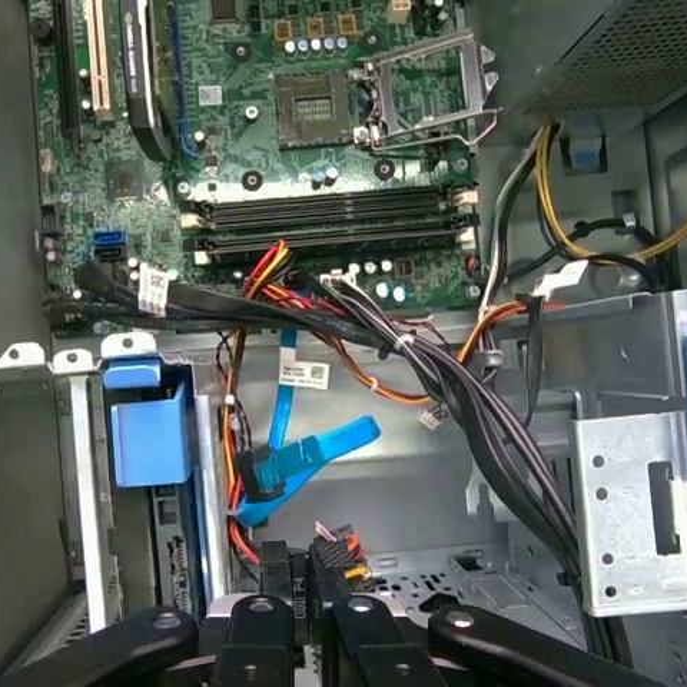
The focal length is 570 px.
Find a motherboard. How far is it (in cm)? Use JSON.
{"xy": [212, 129], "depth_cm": 32.0}
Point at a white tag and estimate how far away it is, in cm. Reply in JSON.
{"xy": [155, 282], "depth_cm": 24.2}
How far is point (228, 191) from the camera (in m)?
0.32
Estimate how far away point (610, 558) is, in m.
0.17
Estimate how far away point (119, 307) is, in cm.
25.9
